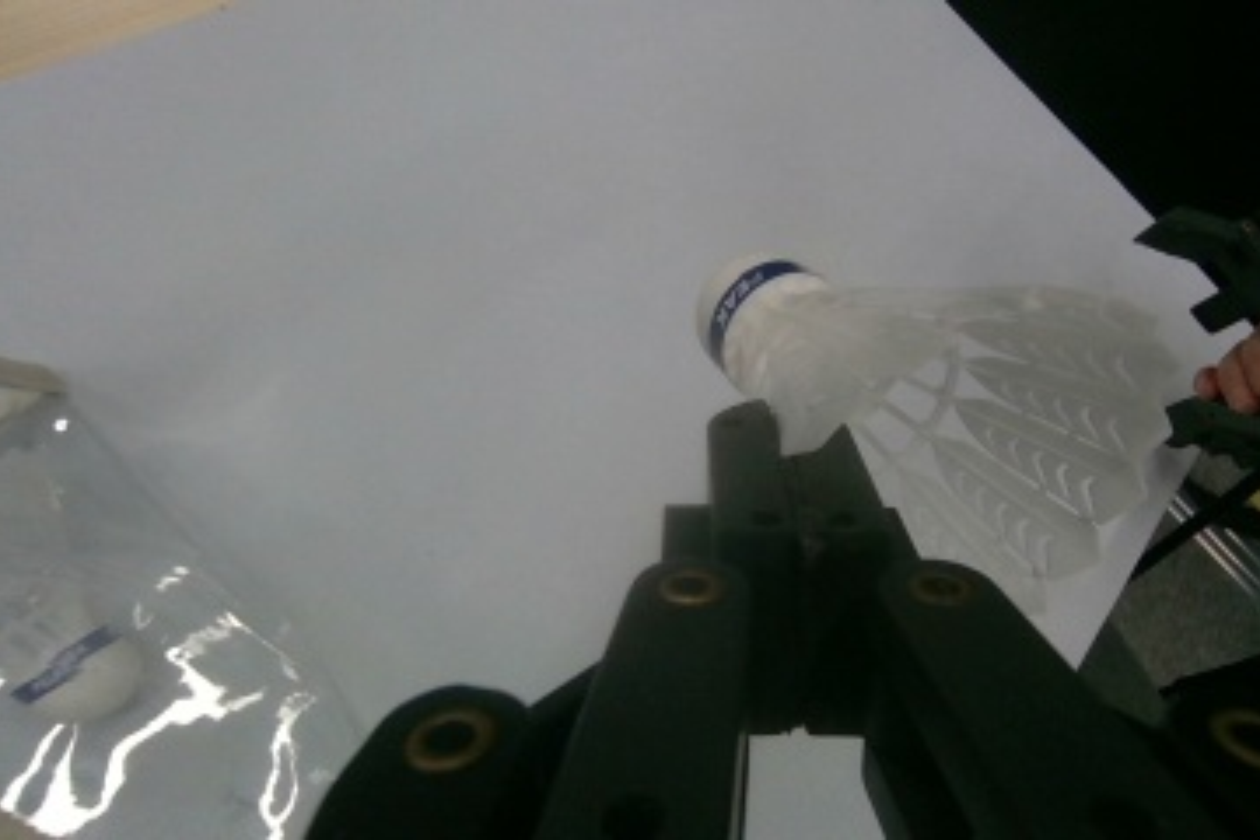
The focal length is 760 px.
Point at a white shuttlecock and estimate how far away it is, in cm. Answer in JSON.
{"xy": [33, 638], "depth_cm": 21.7}
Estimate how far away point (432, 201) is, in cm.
34.0
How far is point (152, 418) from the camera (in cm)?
27.4
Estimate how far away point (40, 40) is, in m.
0.314
